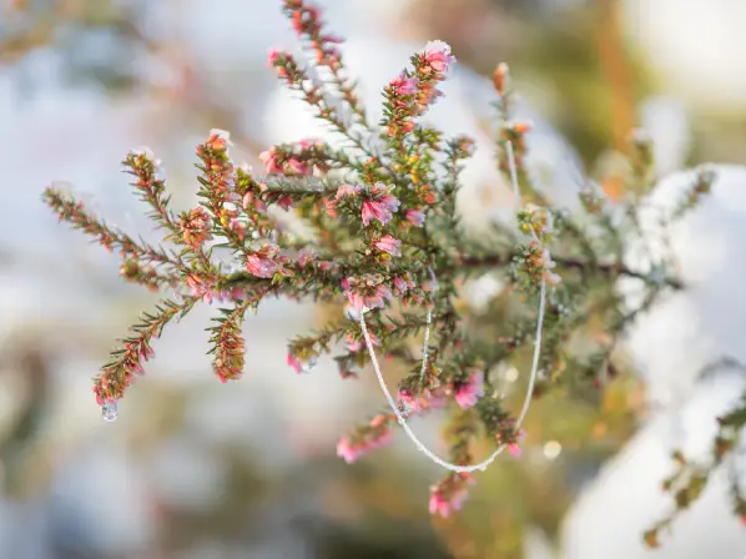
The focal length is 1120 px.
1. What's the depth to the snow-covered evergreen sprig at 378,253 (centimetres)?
That's 23.6 centimetres.
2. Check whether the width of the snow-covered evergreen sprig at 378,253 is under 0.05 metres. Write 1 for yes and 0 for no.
0
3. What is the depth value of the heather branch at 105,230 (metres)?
It's 0.242 metres away.
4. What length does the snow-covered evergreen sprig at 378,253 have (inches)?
It comes to about 5.6 inches.
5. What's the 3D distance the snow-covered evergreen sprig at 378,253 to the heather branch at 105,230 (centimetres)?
6.0 centimetres
